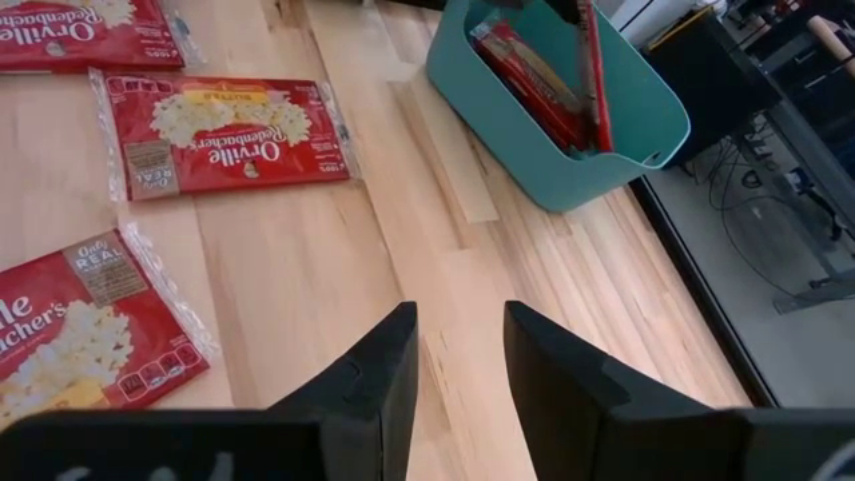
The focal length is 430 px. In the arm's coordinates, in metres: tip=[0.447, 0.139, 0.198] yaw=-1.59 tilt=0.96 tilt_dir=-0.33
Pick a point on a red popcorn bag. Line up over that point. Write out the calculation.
Red popcorn bag: pixel (206, 134)
Spot straight below the gripper: (305, 424)
Gap right in the image ≈ -0.105 m
Gap up in the image ≈ 0.190 m
Image right, in the arm's axes = (cos(yaw), sin(yaw)) = (cos(-1.59), sin(-1.59)) = (-0.019, -1.000)
Image up, in the arm's axes = (-sin(yaw), cos(yaw)) = (1.000, -0.019)
Move = gap right × image right + gap up × image up = -0.105 × (-0.019, -1.000) + 0.190 × (1.000, -0.019) = (0.192, 0.101) m
Goal = tip + move = (0.447, 0.139) + (0.192, 0.101) = (0.639, 0.240) m
Length of the move = √(0.192² + 0.101²) = 0.217 m
Lined up before the move (within 0.02 m)? 0.217 ≥ 0.02, so no
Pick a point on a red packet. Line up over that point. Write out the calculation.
Red packet: pixel (99, 352)
Spot straight below the gripper: (305, 424)
Gap right in the image ≈ -0.120 m
Gap up in the image ≈ 0.027 m
Image right, in the arm's axes = (cos(yaw), sin(yaw)) = (cos(-1.59), sin(-1.59)) = (-0.019, -1.000)
Image up, in the arm's axes = (-sin(yaw), cos(yaw)) = (1.000, -0.019)
Move = gap right × image right + gap up × image up = -0.120 × (-0.019, -1.000) + 0.027 × (1.000, -0.019) = (0.029, 0.119) m
Goal = tip + move = (0.447, 0.139) + (0.029, 0.119) = (0.476, 0.258) m
Length of the move = √(0.029² + 0.119²) = 0.122 m
Lined up before the move (within 0.02 m)? 0.122 ≥ 0.02, so no
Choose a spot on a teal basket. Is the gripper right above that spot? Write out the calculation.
Teal basket: pixel (563, 181)
Spot straight below the gripper: (305, 424)
Gap right in the image ≈ 0.211 m
Gap up in the image ≈ 0.232 m
Image right, in the arm's axes = (cos(yaw), sin(yaw)) = (cos(-1.59), sin(-1.59)) = (-0.019, -1.000)
Image up, in the arm's axes = (-sin(yaw), cos(yaw)) = (1.000, -0.019)
Move = gap right × image right + gap up × image up = 0.211 × (-0.019, -1.000) + 0.232 × (1.000, -0.019) = (0.228, -0.215) m
Goal = tip + move = (0.447, 0.139) + (0.228, -0.215) = (0.675, -0.076) m
Length of the move = √(0.228² + (-0.215)²) = 0.313 m
Lined up (within 0.02 m)? 0.313 ≥ 0.02, so no
